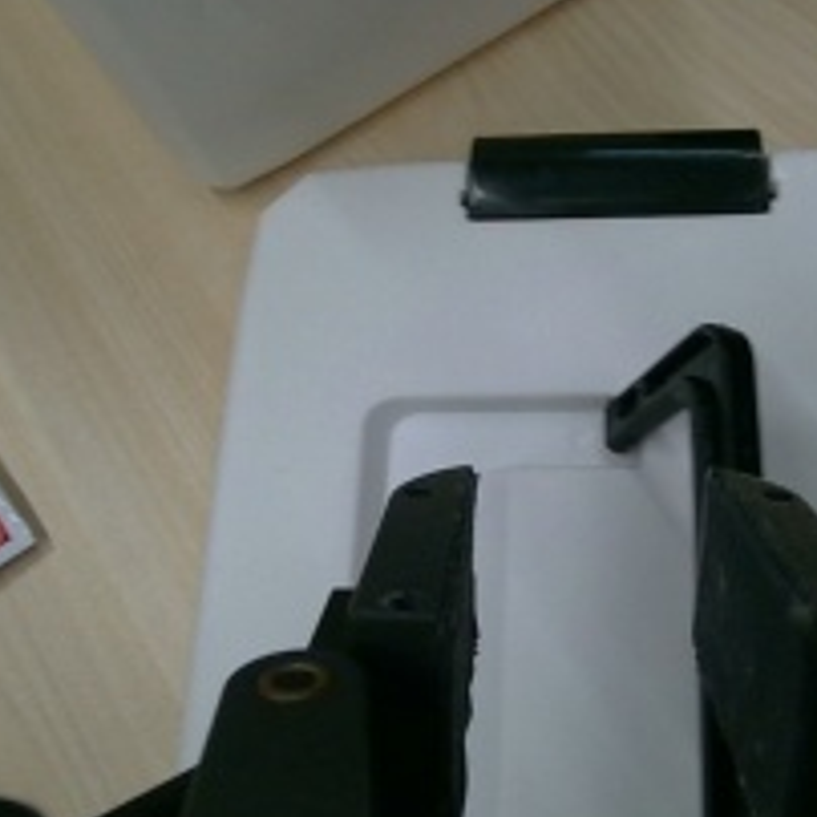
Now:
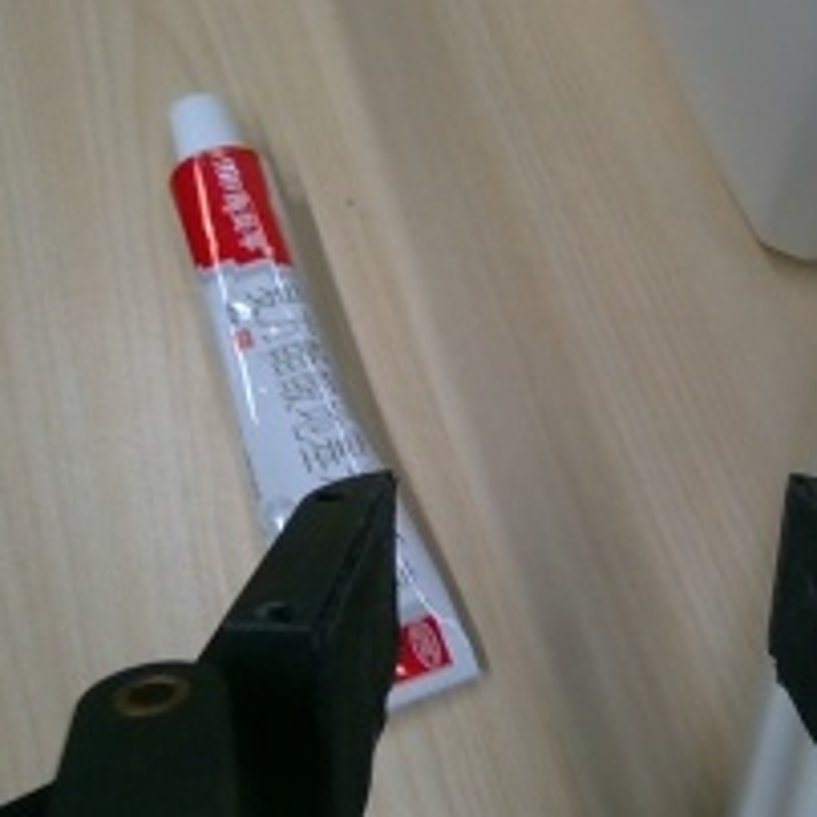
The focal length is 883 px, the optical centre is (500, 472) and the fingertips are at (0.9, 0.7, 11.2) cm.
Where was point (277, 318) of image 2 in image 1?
out of view
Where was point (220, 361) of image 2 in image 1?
out of view
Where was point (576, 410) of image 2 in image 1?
[89, 338]
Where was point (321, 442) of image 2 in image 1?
out of view
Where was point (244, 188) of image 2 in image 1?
out of view
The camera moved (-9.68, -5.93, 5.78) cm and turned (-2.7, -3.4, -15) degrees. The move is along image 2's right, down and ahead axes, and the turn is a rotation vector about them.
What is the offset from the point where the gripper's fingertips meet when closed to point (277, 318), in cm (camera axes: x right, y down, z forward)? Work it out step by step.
Same point in image 1: out of view, so can't triangulate
Estimated depth ~ 17.1 cm
Right of the camera = (x - centre x) * depth / focal length = (277 - 500) * 17.1 / 883 = -4.3 cm
Down from the camera = (y - centre y) * depth / focal length = (318 - 472) * 17.1 / 883 = -3.0 cm
From the fingertips = (right, down, depth) - fingertips = (-4.3, -3.0, 17.1) - (0.9, 0.7, 11.2) = (-5.2, -3.7, 5.9) cm
Between the fingers? no
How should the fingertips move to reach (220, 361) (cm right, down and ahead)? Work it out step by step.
Same point in image 1: out of view, so can't triangulate
Estimated depth ~ 17.4 cm
Right of the camera = (x - centre x) * depth / focal length = (220 - 500) * 17.4 / 883 = -5.5 cm
Down from the camera = (y - centre y) * depth / focal length = (361 - 472) * 17.4 / 883 = -2.2 cm
From the fingertips = (right, down, depth) - fingertips = (-5.5, -2.2, 17.4) - (0.9, 0.7, 11.2) = (-6.4, -2.9, 6.2) cm
Between the fingers? no
